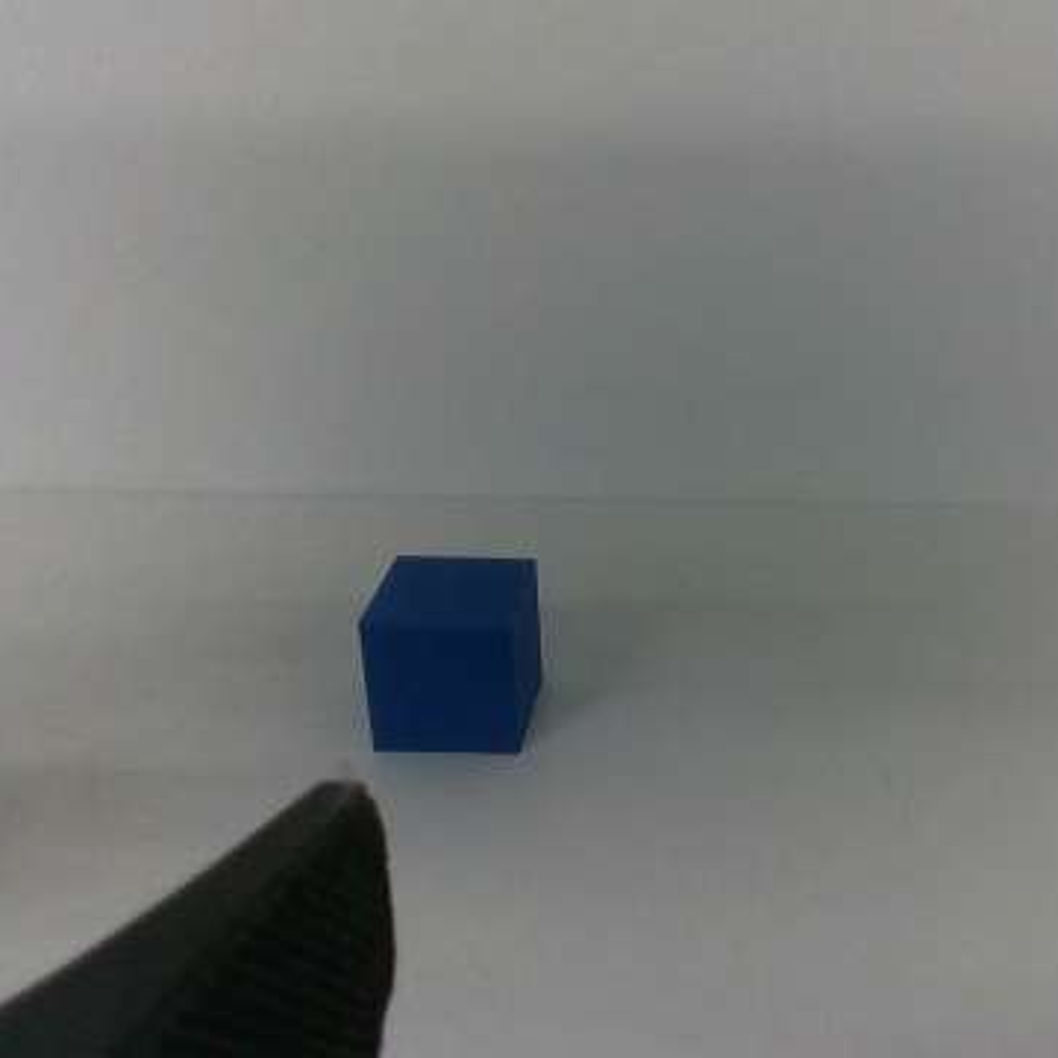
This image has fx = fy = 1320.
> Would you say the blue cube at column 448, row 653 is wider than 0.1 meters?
no
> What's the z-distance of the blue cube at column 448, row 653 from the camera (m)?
0.438 meters
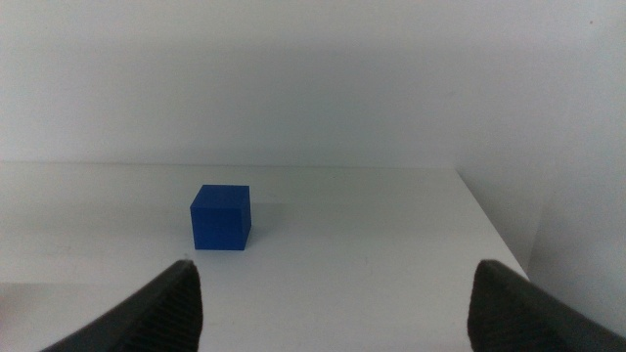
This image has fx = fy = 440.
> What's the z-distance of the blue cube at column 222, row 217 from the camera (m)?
0.437 meters
